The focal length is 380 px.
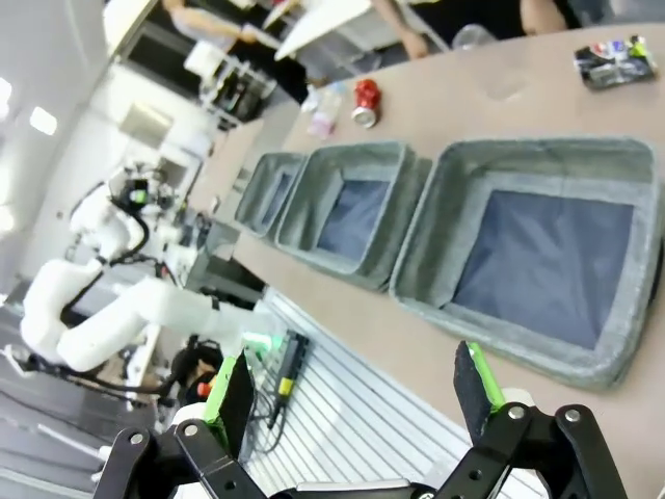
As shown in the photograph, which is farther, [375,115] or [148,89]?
[148,89]

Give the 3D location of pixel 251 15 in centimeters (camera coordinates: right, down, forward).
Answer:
(-95.7, -296.9, 397.8)

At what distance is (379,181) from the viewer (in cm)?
69.1

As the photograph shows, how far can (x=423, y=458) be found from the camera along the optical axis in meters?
0.57

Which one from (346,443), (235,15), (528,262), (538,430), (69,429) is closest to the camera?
(538,430)

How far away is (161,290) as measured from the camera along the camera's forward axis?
0.88 metres

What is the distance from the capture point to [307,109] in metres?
1.10

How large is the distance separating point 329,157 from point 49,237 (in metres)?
5.57

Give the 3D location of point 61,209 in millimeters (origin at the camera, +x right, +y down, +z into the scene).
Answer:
(-3905, -695, 4585)

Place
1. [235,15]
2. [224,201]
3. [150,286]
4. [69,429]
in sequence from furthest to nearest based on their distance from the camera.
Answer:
1. [235,15]
2. [69,429]
3. [224,201]
4. [150,286]

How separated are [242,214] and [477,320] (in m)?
0.80

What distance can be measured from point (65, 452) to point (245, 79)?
476.3 centimetres

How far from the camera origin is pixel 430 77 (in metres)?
0.70

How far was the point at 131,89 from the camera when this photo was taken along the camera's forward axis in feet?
15.94

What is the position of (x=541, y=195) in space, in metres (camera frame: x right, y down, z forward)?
(0.256, -0.074, 0.410)

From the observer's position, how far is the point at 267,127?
1.88 m

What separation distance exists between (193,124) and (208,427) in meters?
6.03

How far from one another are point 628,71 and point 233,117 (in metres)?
4.86

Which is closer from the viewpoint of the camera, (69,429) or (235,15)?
(69,429)

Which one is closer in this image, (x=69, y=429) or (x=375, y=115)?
(x=375, y=115)

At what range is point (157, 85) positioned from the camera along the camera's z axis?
5.08 meters

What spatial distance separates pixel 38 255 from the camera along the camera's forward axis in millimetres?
4469

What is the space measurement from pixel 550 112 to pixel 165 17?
5938mm
